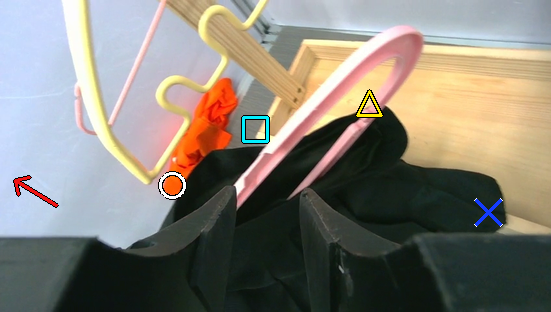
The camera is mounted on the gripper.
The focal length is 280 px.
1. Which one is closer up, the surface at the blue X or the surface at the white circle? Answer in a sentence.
The surface at the blue X is closer.
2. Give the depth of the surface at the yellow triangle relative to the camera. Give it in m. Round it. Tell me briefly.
Close to 0.52 metres.
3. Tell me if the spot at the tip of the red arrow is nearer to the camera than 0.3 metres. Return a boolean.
False
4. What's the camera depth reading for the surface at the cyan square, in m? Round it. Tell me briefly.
0.67 metres from the camera.
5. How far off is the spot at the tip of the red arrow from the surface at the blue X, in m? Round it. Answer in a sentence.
They're about 0.77 metres apart.
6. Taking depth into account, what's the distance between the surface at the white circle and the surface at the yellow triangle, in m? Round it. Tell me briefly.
Straight line: 0.51 metres.
